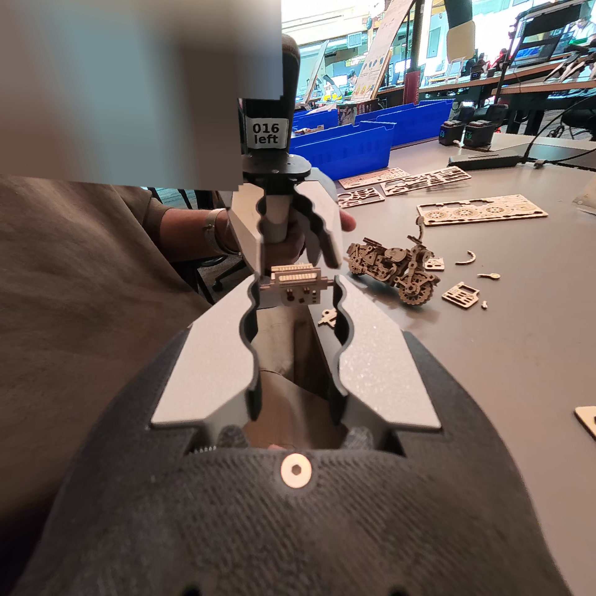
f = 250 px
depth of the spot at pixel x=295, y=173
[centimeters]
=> 22.1 centimeters.
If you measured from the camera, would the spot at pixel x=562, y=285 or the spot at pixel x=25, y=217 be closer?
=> The spot at pixel x=25, y=217.
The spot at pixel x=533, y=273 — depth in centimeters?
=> 28.5 centimeters.
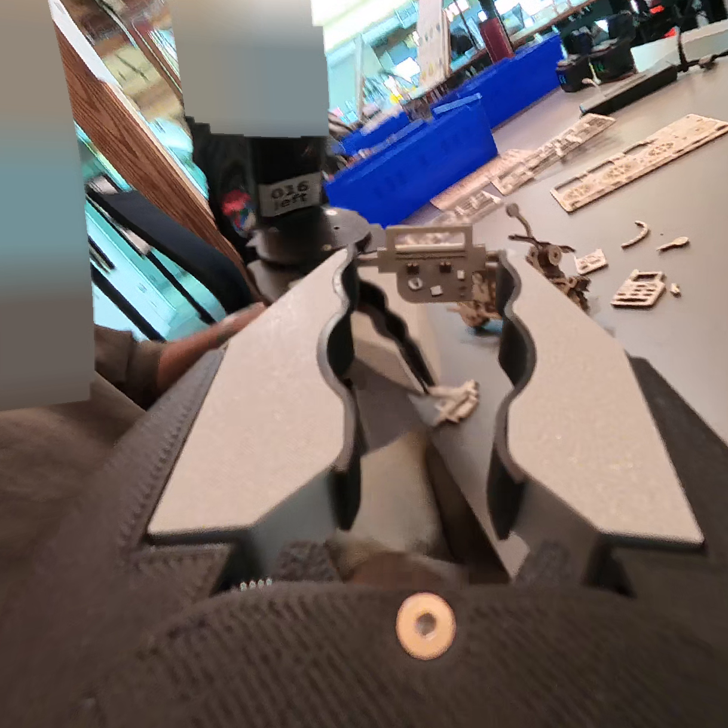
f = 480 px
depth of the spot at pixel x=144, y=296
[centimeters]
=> 474.7 centimeters.
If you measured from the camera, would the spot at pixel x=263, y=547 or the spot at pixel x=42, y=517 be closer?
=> The spot at pixel x=263, y=547.
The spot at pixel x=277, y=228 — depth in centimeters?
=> 30.9 centimeters.
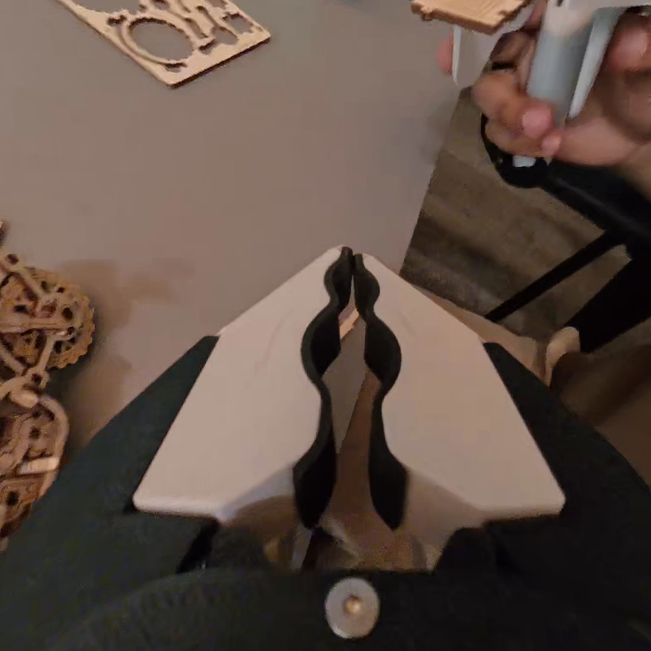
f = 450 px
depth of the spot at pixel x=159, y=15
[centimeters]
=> 25.3 centimeters.
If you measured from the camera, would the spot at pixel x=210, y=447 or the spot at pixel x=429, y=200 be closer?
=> The spot at pixel x=210, y=447.
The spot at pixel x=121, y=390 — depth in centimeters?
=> 17.2 centimeters.
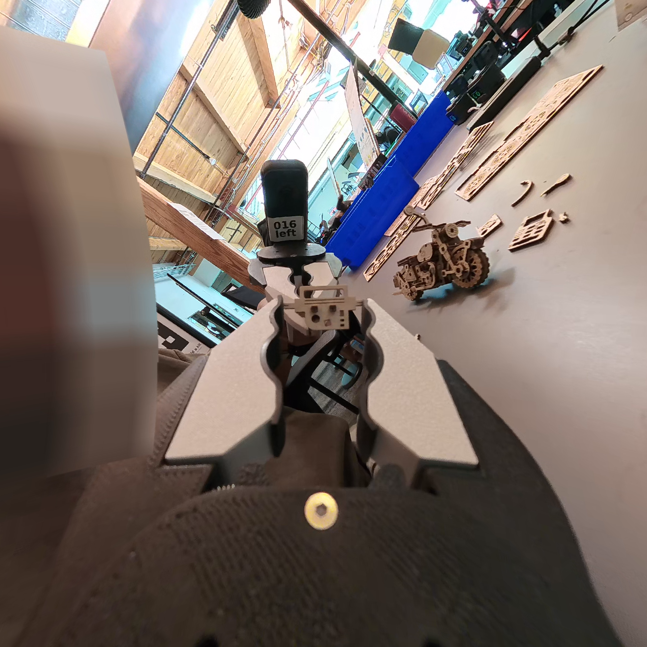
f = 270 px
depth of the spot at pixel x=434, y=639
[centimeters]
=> 3.7 centimeters.
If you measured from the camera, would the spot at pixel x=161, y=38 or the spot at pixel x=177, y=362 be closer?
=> The spot at pixel x=177, y=362.
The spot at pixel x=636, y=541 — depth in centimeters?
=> 8.5 centimeters.
